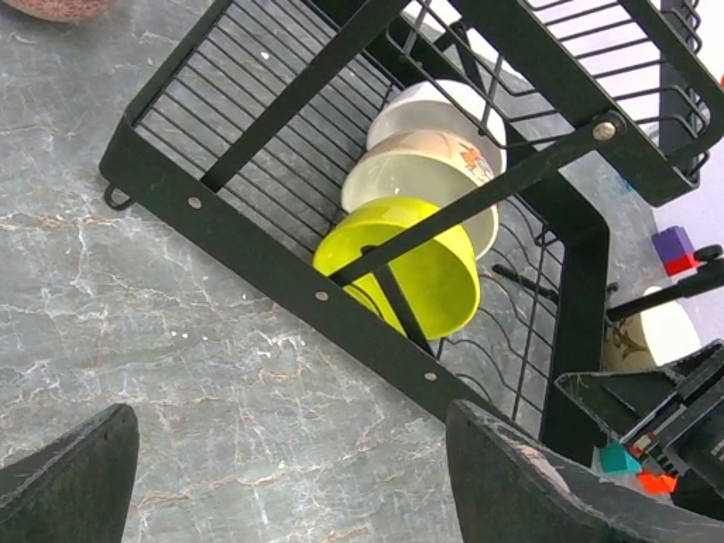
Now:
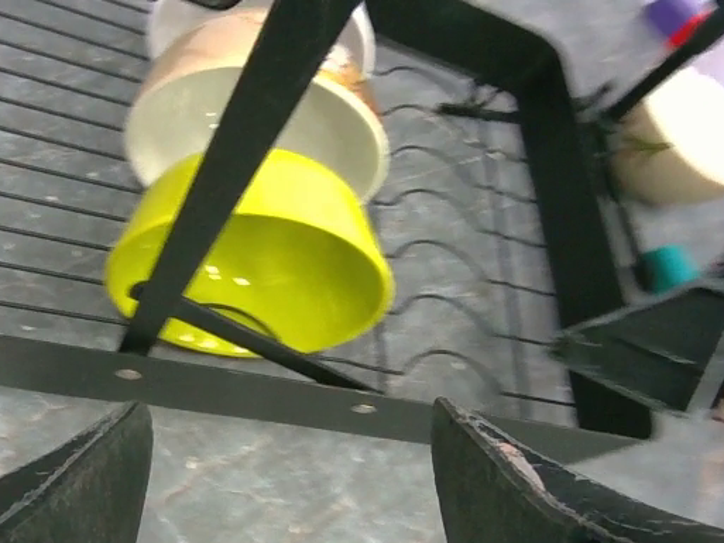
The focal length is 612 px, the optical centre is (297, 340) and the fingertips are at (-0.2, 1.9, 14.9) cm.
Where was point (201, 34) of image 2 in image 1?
[411, 136]
